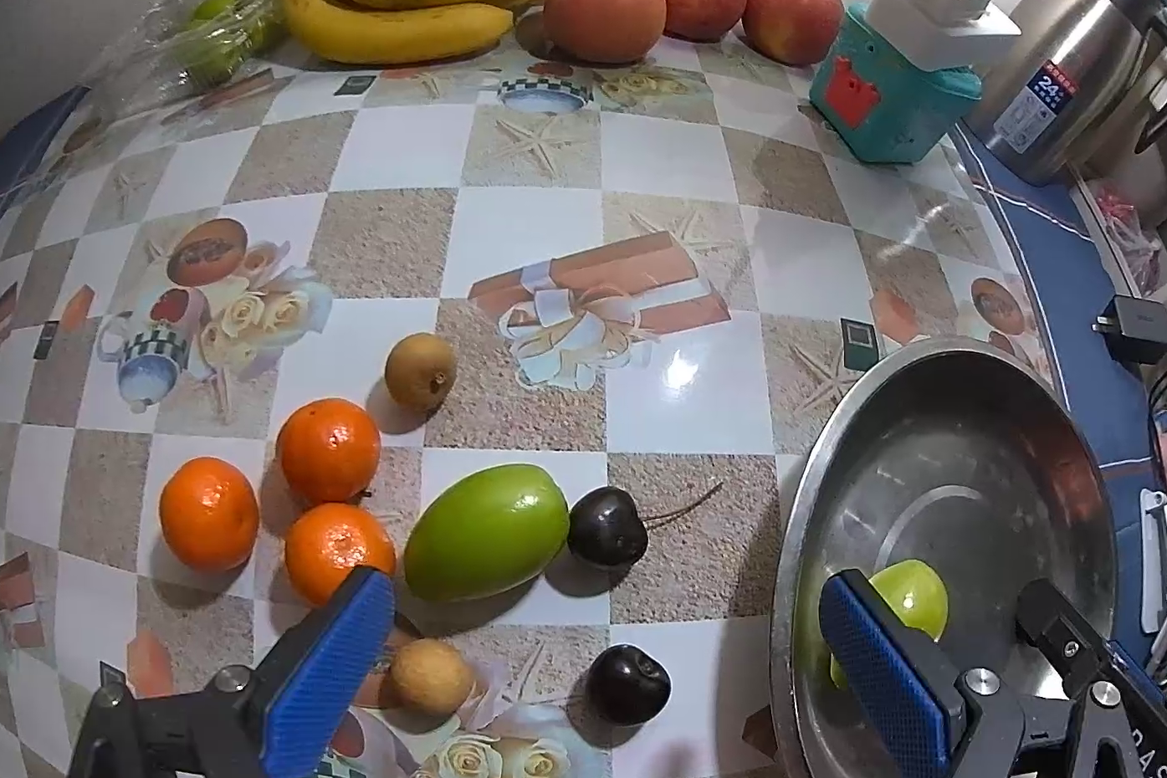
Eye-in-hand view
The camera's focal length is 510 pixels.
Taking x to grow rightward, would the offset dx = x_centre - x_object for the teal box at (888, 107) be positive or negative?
negative
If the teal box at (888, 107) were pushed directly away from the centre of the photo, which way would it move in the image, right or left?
right
